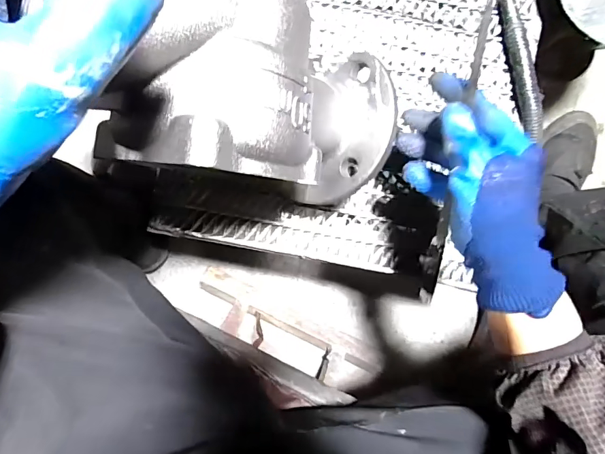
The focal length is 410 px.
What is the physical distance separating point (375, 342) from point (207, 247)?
321 mm

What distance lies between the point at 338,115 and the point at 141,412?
0.282m

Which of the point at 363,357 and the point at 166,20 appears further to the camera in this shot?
the point at 363,357

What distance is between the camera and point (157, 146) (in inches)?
9.25

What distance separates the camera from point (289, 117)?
0.838 ft

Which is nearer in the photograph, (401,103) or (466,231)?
(466,231)

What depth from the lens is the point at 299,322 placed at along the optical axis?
26.58 inches

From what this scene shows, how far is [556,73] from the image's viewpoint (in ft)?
1.779

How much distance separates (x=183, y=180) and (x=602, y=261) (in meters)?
0.456

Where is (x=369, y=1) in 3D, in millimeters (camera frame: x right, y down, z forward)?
(76, -258, 442)

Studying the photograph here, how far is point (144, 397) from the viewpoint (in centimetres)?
30.4

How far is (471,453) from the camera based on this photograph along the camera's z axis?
1.080ft

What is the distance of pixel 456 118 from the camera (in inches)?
12.06

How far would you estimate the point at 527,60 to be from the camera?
42.5 cm

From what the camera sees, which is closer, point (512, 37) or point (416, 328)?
point (512, 37)

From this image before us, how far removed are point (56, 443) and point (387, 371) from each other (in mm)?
553

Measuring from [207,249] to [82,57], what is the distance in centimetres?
56.8

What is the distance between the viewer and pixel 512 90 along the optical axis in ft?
1.476

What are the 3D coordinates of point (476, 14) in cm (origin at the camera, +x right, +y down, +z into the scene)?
(20.0, -24.4, 44.3)

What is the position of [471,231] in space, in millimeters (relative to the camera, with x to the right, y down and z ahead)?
(117, 2, 281)

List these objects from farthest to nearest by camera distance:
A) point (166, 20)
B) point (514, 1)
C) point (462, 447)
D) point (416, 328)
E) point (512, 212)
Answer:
point (416, 328)
point (514, 1)
point (462, 447)
point (512, 212)
point (166, 20)

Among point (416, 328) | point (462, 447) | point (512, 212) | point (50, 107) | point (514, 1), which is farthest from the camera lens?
point (416, 328)

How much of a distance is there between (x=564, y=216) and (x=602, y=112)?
309 millimetres
